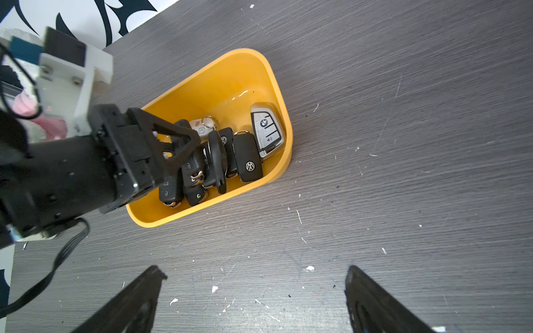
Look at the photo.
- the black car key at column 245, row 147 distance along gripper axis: 0.174 m
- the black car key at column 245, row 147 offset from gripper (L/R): left by 0.020 m
